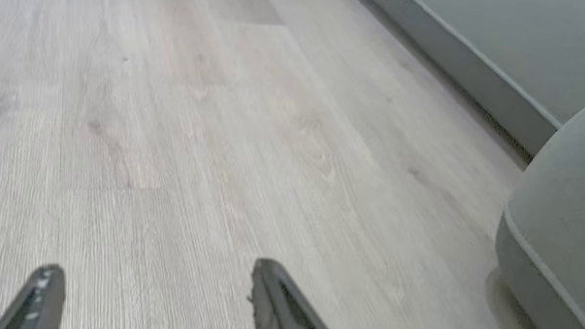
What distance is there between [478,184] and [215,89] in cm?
50.5

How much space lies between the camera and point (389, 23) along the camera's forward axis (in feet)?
4.636

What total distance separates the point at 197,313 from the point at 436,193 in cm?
48.2

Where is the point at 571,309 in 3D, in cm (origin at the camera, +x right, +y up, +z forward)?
(28.9, -15.5, 56.3)

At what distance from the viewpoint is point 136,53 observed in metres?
0.994

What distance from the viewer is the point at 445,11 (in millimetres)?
1173

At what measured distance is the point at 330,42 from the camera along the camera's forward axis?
1250 millimetres

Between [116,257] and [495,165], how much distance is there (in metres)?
0.715

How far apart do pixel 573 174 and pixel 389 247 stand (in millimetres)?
243

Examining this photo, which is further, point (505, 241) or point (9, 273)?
point (505, 241)

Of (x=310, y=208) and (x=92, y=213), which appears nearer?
(x=92, y=213)

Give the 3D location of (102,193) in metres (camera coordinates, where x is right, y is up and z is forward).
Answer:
(-0.277, -0.039, 0.655)

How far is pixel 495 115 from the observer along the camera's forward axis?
1.055m

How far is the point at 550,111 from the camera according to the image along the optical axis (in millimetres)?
917

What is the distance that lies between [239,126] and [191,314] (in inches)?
16.35

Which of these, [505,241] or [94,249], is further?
[505,241]

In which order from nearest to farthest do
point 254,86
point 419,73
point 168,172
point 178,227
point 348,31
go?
point 178,227 → point 168,172 → point 254,86 → point 419,73 → point 348,31

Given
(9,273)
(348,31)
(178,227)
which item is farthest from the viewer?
(348,31)

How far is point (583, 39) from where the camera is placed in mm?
889

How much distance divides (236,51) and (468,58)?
0.480m

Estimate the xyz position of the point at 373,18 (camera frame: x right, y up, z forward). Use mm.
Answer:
(205, 396, 1426)

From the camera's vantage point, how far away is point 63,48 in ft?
3.088

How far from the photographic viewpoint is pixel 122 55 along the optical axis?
3.195 feet
